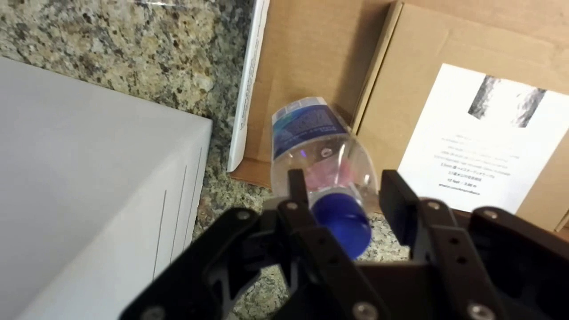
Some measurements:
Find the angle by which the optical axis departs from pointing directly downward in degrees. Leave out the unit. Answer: 25
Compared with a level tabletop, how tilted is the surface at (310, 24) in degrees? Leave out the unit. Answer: 0
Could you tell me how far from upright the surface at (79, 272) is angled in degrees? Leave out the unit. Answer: 0
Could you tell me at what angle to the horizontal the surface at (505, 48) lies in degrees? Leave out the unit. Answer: 0
